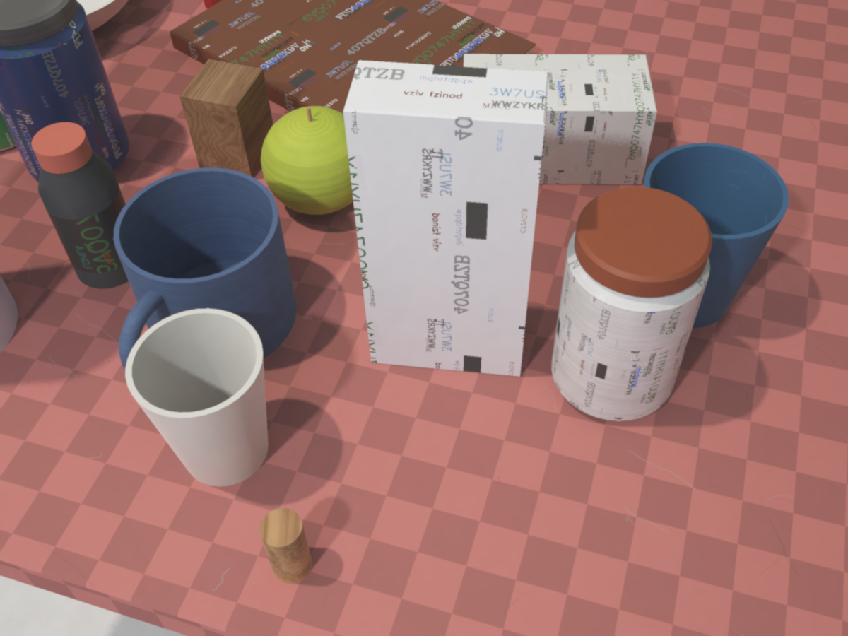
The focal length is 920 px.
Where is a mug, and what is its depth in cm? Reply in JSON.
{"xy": [203, 243], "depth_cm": 58.5}
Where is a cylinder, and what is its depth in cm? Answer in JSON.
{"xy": [285, 545], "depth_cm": 43.2}
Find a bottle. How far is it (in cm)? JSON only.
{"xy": [80, 202], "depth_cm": 53.7}
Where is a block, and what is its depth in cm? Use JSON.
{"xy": [227, 116], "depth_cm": 61.4}
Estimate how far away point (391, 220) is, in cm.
45.5
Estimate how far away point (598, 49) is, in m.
0.747
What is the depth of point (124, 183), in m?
0.656
